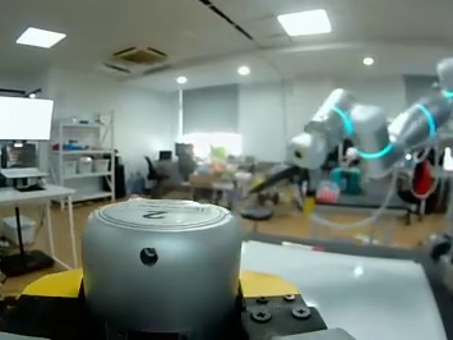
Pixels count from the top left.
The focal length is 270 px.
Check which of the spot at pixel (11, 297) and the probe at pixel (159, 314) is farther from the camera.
The spot at pixel (11, 297)
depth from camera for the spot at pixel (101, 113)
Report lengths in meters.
4.754 meters
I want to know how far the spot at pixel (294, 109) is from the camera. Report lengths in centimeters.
487.3 centimeters
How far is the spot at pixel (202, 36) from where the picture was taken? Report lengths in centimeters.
347.0 centimeters
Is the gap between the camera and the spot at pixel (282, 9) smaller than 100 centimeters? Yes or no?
No
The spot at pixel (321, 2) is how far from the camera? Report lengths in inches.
98.3 inches
